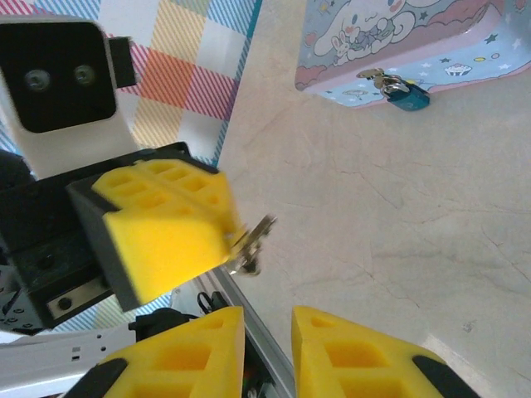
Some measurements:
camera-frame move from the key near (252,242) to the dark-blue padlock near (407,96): 0.123 m right, 0.099 m up and 0.164 m forward
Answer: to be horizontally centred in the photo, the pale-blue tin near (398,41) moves left.
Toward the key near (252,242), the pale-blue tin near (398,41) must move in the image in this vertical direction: down.
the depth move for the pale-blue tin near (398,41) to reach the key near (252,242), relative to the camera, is closer
